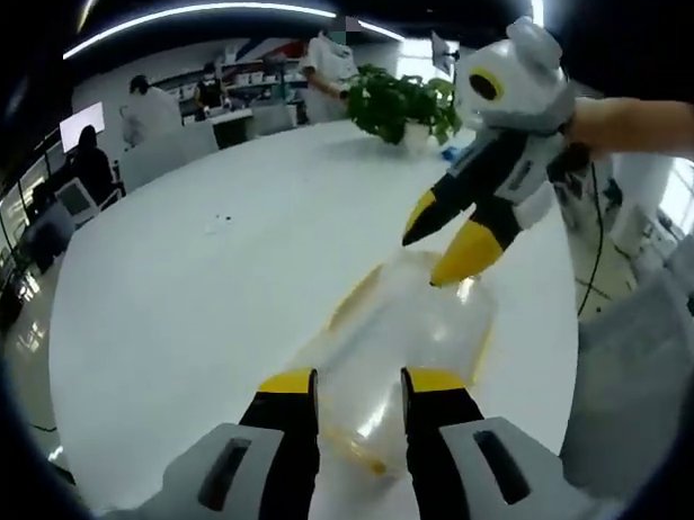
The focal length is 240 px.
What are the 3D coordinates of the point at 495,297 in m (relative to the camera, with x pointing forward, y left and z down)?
(0.267, -0.193, 0.050)

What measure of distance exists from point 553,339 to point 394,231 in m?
0.29

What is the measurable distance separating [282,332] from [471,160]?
0.781 feet

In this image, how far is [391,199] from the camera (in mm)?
455

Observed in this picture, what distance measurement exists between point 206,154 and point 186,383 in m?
0.99

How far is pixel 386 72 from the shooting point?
0.59m

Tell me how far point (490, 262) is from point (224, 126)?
3.29 meters

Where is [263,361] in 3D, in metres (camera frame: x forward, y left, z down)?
(0.207, 0.082, 0.098)

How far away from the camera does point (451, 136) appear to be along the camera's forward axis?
2.312ft

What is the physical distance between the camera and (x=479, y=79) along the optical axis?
0.11m

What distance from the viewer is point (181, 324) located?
0.23 metres

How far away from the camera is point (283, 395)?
0.08 m

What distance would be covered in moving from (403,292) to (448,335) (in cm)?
7.5

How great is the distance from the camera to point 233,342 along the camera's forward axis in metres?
0.22

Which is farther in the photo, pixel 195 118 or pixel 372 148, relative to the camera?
pixel 195 118

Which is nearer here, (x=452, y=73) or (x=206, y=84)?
(x=452, y=73)

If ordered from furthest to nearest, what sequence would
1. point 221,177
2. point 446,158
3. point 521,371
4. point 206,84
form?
point 206,84, point 446,158, point 221,177, point 521,371

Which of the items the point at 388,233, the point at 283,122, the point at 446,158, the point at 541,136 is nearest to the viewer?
the point at 541,136

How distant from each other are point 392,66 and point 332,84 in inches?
183.04

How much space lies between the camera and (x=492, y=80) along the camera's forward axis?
0.10 meters

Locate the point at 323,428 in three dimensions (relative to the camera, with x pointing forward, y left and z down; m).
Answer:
(0.159, 0.020, 0.137)

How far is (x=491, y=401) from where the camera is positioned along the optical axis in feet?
0.55

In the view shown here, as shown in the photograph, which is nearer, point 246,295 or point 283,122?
point 246,295
